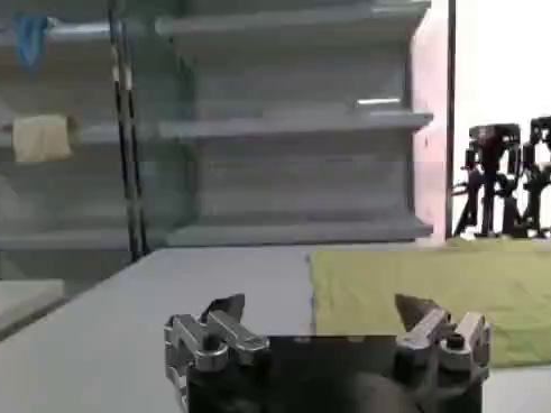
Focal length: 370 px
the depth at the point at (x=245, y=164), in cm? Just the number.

157.3

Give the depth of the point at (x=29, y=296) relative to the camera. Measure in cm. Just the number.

57.6

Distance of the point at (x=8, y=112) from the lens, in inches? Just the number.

66.6

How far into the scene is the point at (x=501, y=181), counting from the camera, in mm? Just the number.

1231

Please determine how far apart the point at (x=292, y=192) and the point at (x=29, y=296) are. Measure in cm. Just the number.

110.2

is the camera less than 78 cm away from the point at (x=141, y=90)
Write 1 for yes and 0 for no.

0

